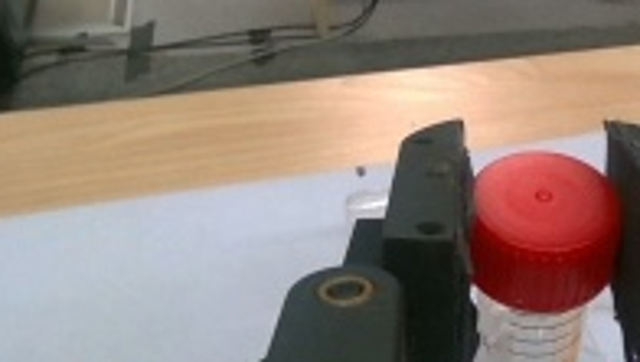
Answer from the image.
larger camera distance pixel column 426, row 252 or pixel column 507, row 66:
pixel column 507, row 66
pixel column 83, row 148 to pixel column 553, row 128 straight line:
26 cm
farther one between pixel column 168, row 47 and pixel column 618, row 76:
pixel column 168, row 47
